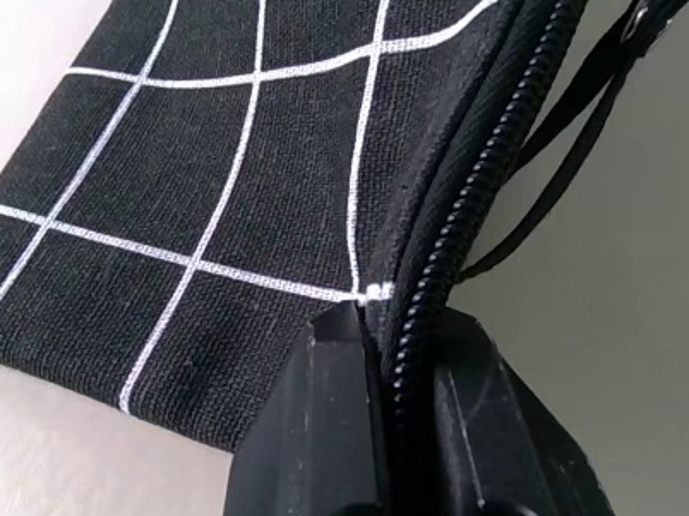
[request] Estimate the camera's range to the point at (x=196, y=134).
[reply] It's roughly 5.9 inches from the lens.
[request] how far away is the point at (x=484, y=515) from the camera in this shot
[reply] It's 2.3 inches away.
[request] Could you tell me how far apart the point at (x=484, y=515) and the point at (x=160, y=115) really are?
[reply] Estimated: 4.9 inches.
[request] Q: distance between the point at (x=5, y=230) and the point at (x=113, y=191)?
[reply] Around 1.0 inches, point to point.
